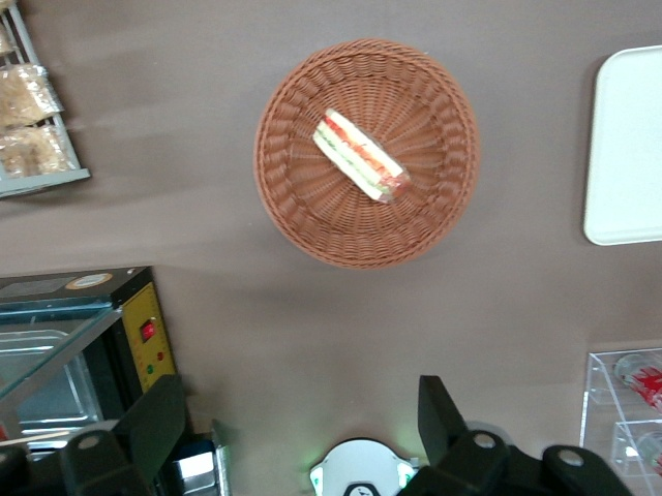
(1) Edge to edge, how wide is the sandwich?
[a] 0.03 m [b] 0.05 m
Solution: b
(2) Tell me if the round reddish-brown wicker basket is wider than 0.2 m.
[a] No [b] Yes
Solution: b
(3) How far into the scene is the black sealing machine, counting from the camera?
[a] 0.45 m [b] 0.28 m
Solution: a
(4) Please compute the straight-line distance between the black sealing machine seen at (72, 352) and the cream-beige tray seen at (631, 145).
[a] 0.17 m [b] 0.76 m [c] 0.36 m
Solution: b
